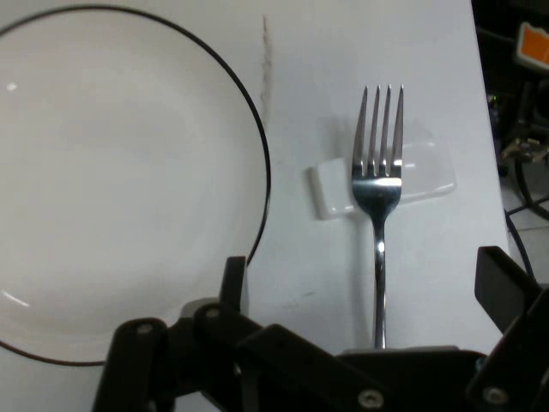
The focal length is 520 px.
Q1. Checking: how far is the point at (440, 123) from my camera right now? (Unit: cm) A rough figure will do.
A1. 31 cm

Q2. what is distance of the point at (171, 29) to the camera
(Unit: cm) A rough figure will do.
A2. 28 cm

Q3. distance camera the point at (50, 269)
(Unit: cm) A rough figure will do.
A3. 28 cm

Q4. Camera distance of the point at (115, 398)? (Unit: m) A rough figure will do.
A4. 0.10 m

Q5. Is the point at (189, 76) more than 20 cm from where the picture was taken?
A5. Yes

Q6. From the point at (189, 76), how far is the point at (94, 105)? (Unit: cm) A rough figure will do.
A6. 6 cm

